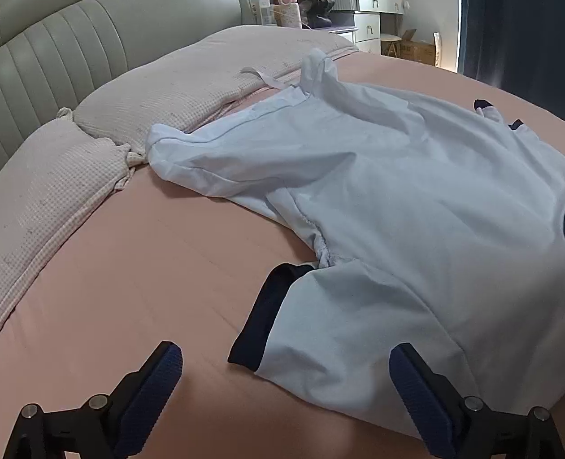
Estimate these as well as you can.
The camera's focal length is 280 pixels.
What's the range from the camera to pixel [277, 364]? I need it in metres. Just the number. 0.133
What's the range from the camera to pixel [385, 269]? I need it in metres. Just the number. 0.153
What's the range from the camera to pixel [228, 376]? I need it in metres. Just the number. 0.142
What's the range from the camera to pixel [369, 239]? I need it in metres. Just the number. 0.170
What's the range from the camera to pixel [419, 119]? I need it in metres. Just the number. 0.285
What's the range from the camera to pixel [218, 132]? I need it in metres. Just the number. 0.323
